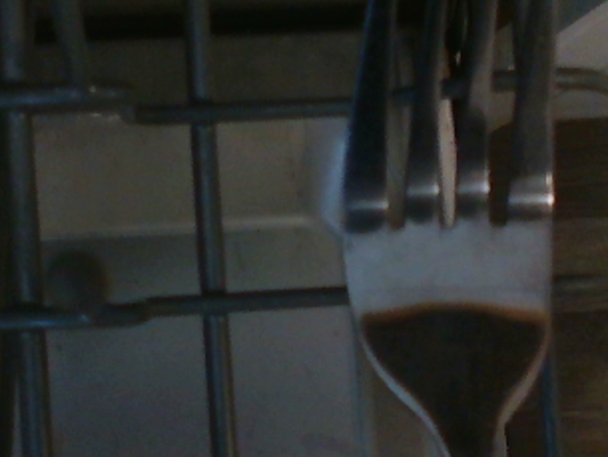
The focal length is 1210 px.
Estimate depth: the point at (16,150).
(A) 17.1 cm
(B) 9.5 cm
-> A
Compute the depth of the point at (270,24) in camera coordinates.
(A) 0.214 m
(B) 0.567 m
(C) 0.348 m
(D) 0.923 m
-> B
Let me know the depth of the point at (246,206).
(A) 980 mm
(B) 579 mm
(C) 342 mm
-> B
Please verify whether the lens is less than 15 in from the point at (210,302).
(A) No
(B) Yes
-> B
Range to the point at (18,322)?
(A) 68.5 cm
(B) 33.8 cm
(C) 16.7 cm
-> C
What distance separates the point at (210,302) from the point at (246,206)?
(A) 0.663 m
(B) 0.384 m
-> B
